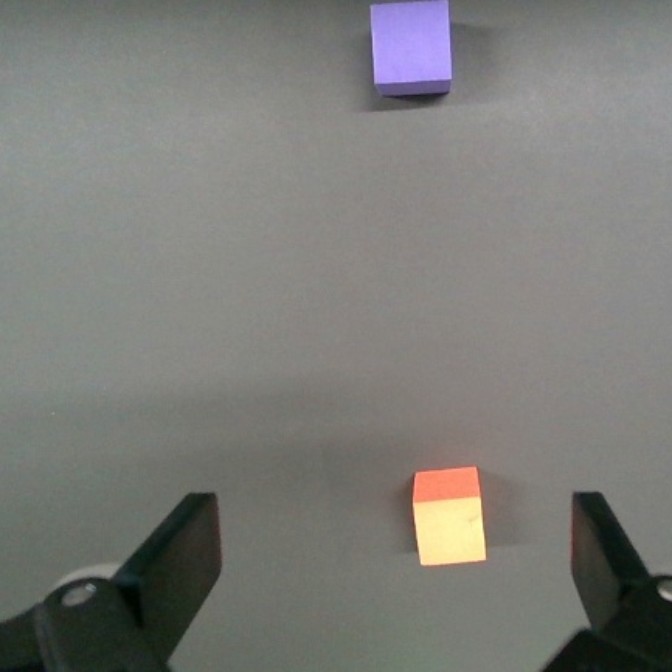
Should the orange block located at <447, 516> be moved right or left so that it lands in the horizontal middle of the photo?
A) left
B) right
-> A
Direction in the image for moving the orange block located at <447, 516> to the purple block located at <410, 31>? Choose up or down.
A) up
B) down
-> A
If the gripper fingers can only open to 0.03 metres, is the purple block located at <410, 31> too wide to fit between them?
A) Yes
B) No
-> A
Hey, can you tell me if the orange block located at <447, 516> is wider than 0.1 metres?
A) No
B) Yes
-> A
